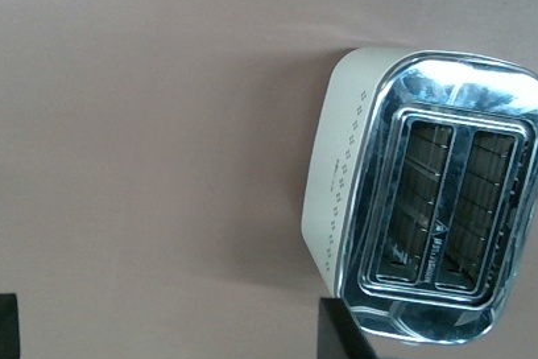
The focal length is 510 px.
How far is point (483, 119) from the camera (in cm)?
40.3
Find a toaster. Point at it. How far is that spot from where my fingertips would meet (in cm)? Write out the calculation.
Where the fingertips would meet: pixel (172, 308), depth ≈ 16.4 cm
Toaster: pixel (433, 140), depth ≈ 42.4 cm
Forward = object depth - fingertip depth = 42.4 - 16.4 = 26.0 cm
Right of the fingertips ≈ 20.0 cm
Down from the fingertips ≈ -4.5 cm
Total distance = √(forward² + right² + down²) = √(26.0² + 20.0² + (-4.5)²) = 33.1 cm
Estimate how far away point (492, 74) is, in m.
0.398
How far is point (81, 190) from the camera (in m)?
0.598
